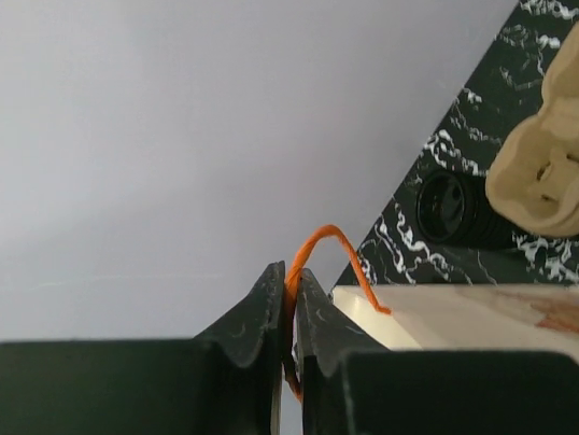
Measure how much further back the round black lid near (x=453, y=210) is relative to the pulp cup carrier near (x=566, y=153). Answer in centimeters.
The round black lid near (x=453, y=210) is 6.9 cm farther back.
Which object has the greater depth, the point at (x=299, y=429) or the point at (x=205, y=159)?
My answer is the point at (x=299, y=429).
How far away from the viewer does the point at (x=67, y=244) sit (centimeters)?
Approximately 56.9 cm.
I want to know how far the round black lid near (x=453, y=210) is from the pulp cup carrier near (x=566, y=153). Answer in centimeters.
Just about 12.5 cm.
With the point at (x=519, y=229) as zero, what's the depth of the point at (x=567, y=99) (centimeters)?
Just about -9.2 cm.
